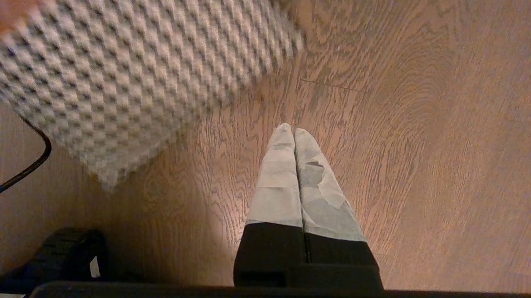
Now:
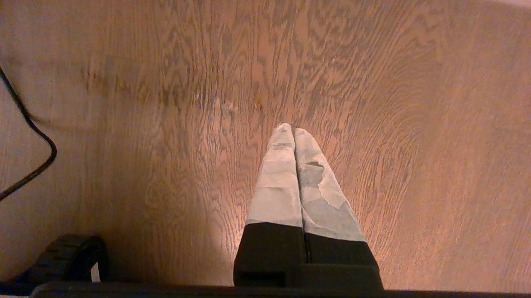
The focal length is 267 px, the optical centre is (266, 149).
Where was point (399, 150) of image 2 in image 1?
[406, 142]
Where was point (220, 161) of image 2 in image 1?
[219, 154]
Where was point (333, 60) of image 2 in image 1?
[339, 47]
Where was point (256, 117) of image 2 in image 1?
[257, 108]
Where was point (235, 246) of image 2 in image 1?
[235, 239]
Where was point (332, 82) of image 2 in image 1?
[337, 71]
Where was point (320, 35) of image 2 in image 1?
[324, 20]
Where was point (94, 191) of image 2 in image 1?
[91, 184]
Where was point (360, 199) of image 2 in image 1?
[364, 192]
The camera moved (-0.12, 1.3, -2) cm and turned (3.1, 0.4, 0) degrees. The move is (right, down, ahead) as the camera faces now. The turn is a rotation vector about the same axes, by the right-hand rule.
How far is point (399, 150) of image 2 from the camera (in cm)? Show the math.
Match in image 1: (406, 142)
Lens distortion: small
Corrected for the turn = (406, 142) rotated by (-3.1, -0.4, 0) degrees = (404, 156)
Shift in y = 156 - 150 = 6 px, too small to triangulate
Depth by eye ≈ 54.6 cm
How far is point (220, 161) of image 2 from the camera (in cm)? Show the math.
Match in image 1: (219, 154)
Lens distortion: small
Corrected for the turn = (219, 154) rotated by (-3.1, -0.4, 0) degrees = (217, 168)
Shift in y = 168 - 161 = 7 px, too small to triangulate
Depth by eye ≈ 54.1 cm
